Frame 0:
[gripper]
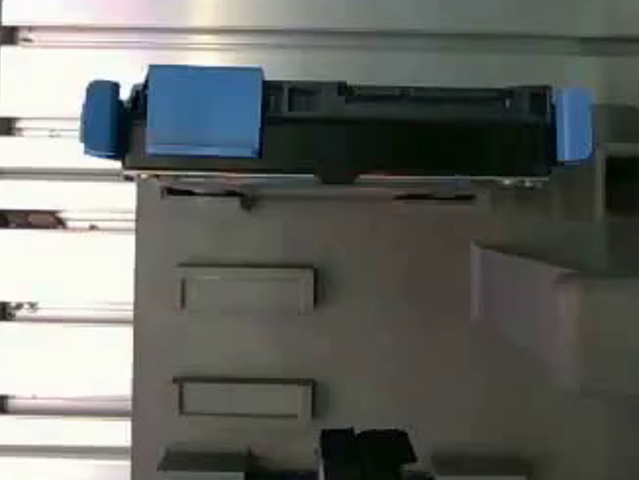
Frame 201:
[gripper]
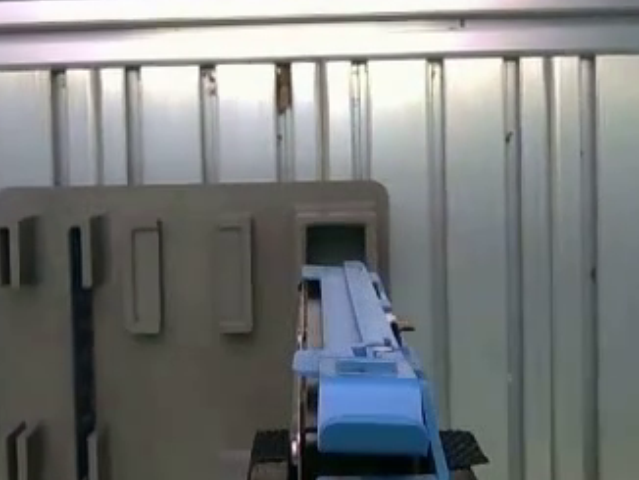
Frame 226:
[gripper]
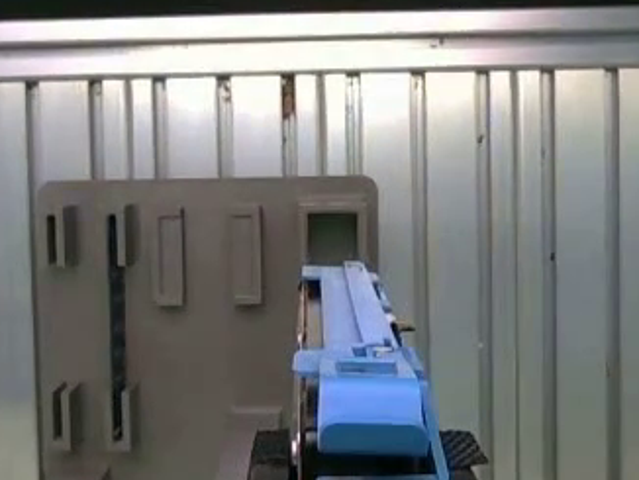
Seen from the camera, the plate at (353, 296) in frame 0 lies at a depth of 12.9 inches.
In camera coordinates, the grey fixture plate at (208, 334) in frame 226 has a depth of 18.9 inches.
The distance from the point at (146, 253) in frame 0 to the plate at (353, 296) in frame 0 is 3.5 inches.
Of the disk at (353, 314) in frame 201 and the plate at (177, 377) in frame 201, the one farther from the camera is the plate.
